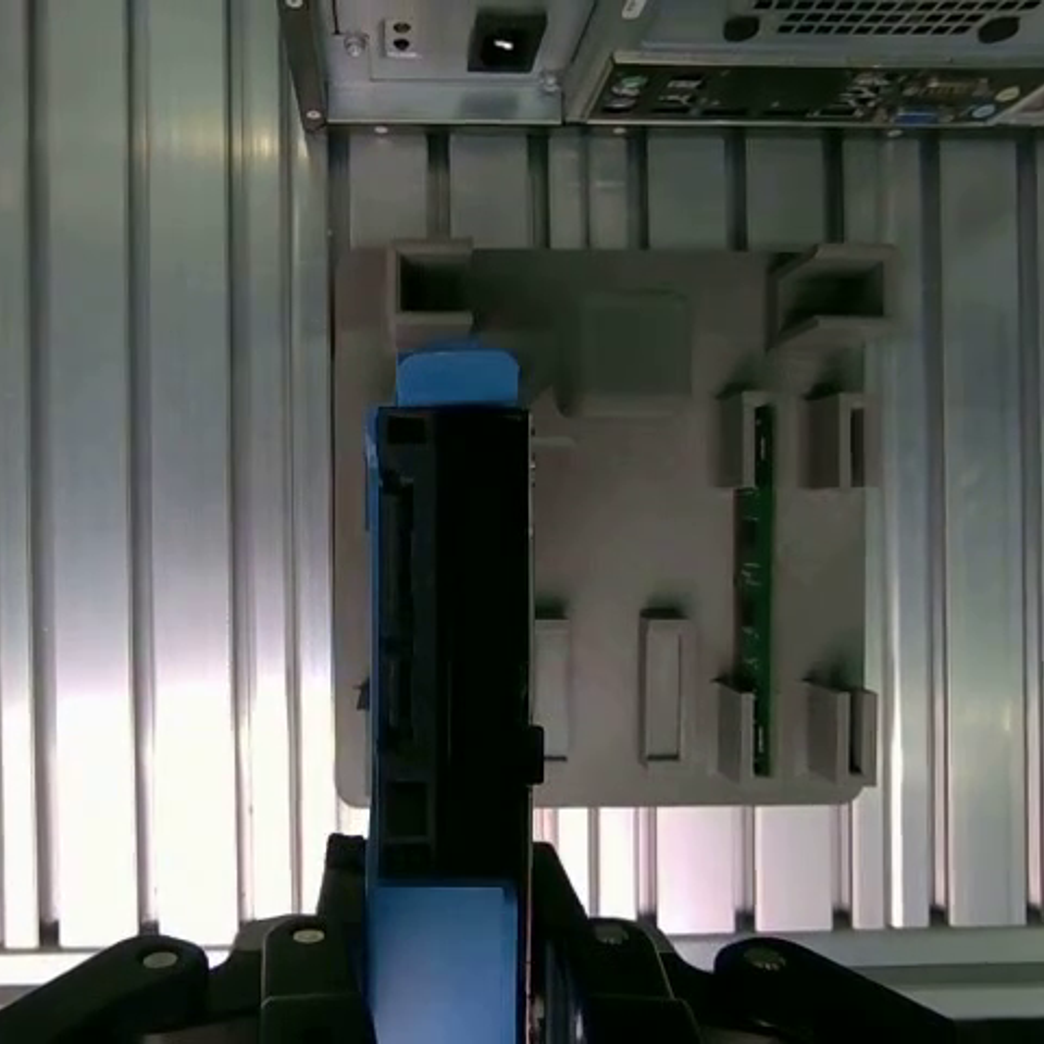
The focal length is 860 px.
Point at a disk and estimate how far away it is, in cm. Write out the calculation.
Pixel: (449, 634)
Edge pixels: (371, 697), (528, 698)
Span in pixels = sqrt((528 - 371)^2 + (698 - 697)^2) = 157 px
Physical span: about 2.3 cm
Distance from the camera = focal length * physical span / span in pixels = 860 * 2.3 / 157 = 12.6 cm
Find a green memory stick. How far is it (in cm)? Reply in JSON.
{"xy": [755, 586], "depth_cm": 31.8}
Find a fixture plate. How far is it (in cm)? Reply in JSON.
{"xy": [634, 351], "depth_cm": 19.5}
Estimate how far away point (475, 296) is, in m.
0.335
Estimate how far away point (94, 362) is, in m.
0.339
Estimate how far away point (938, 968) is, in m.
0.347
